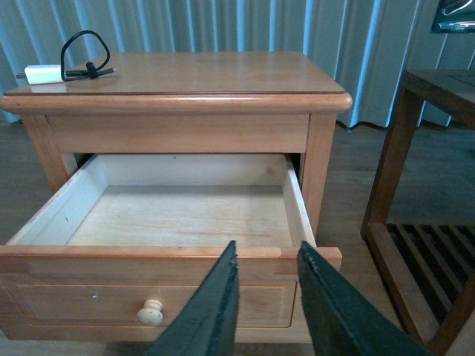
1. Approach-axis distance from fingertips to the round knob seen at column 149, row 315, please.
It's 10.8 cm.
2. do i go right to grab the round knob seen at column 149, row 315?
no
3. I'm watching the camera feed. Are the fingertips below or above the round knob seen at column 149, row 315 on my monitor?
The fingertips appear above the round knob seen at column 149, row 315 in the photo.
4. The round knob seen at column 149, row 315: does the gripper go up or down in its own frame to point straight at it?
Move the gripper down.
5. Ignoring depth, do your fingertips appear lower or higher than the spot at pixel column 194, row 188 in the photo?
The fingertips are lower in the photo.
